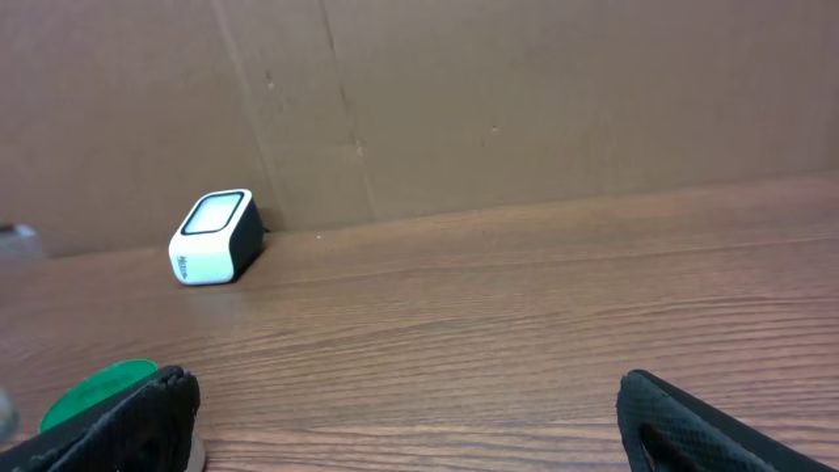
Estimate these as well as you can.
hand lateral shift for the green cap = 199 mm to the left
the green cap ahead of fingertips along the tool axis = 143 mm
